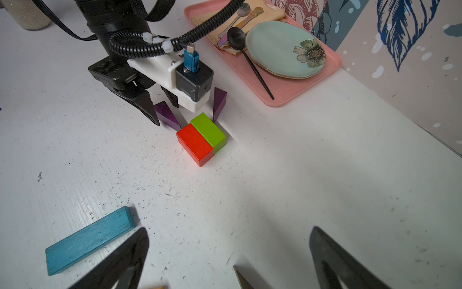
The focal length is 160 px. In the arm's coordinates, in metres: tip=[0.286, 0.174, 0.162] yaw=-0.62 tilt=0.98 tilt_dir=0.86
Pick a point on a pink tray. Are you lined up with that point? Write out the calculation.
Pink tray: at (282, 97)
Spot straight below the gripper: (215, 237)
Offset right in the picture ≈ 0.130 m
Offset up in the picture ≈ 0.248 m
Picture right, in the arm's axes = (cos(yaw), sin(yaw)) = (cos(-0.62), sin(-0.62)) = (0.814, -0.581)
Picture up, in the arm's axes = (-sin(yaw), cos(yaw)) = (0.581, 0.814)
Move = offset right × picture right + offset up × picture up = 0.130 × (0.814, -0.581) + 0.248 × (0.581, 0.814) = (0.250, 0.126) m
New position = tip + move = (0.286, 0.174) + (0.250, 0.126) = (0.536, 0.300) m
Length of the move = √(0.250² + 0.126²) = 0.280 m
Lined up (within 0.02 m)? 0.280 ≥ 0.02, so no
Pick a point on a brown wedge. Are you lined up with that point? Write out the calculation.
Brown wedge: at (243, 277)
Spot straight below the gripper: (215, 237)
Offset right in the picture ≈ 0.038 m
Offset up in the picture ≈ -0.043 m
Picture right, in the arm's axes = (cos(yaw), sin(yaw)) = (cos(-0.62), sin(-0.62)) = (0.814, -0.581)
Picture up, in the arm's axes = (-sin(yaw), cos(yaw)) = (0.581, 0.814)
Move = offset right × picture right + offset up × picture up = 0.038 × (0.814, -0.581) + (-0.043) × (0.581, 0.814) = (0.006, -0.057) m
New position = tip + move = (0.286, 0.174) + (0.006, -0.057) = (0.292, 0.117) m
Length of the move = √(0.006² + (-0.057)²) = 0.057 m
Lined up (within 0.02 m)? 0.057 ≥ 0.02, so no
